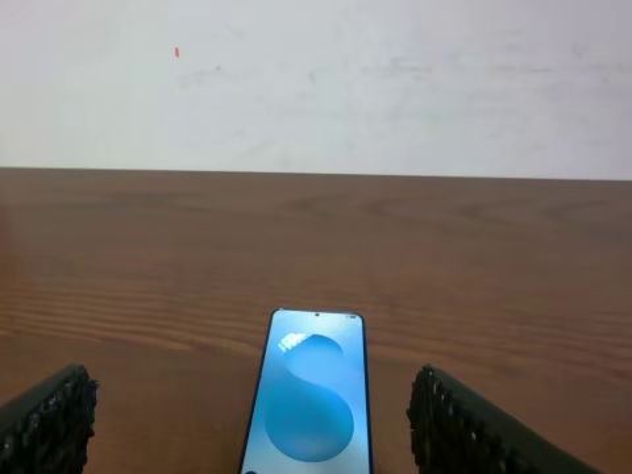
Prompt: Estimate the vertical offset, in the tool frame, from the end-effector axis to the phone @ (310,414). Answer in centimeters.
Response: down 14.6 cm

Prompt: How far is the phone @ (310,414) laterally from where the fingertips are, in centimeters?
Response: right 3.5 cm

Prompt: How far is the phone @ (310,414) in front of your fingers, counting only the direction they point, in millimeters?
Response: 123 mm

